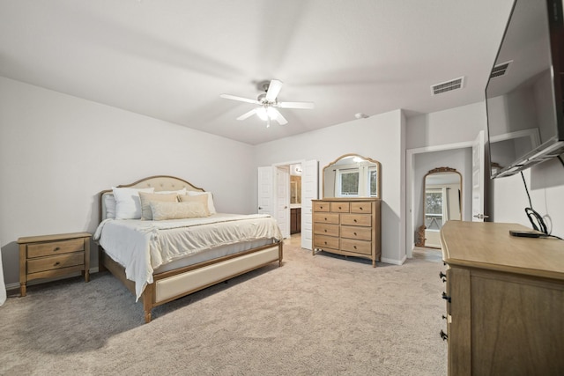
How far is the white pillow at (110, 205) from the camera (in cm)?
331.8
